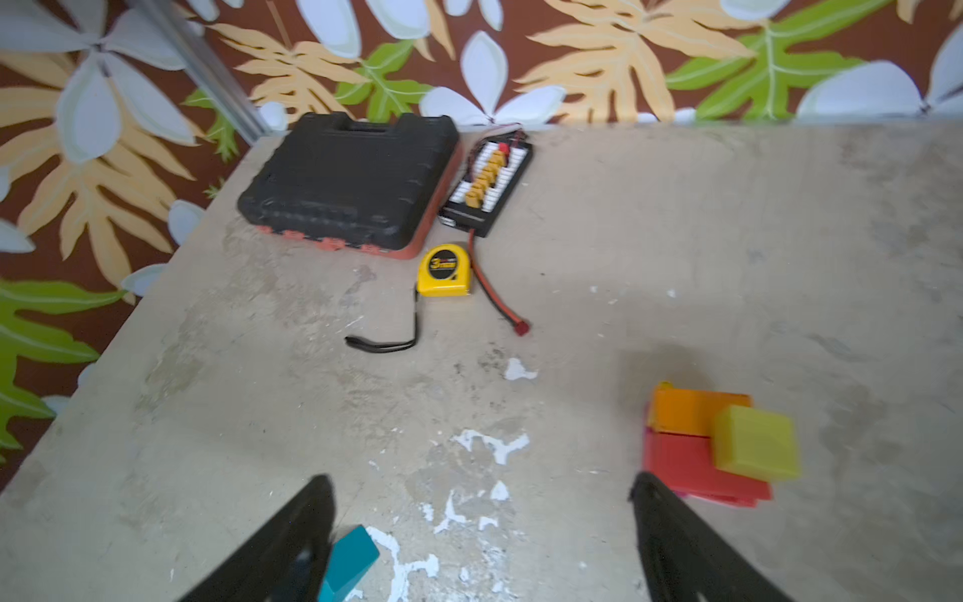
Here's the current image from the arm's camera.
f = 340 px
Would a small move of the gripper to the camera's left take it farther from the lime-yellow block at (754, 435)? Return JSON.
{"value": "yes"}

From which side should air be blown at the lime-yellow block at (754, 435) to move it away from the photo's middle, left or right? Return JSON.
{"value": "left"}

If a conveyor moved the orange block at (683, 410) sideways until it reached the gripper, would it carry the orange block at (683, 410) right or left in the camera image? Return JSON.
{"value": "left"}

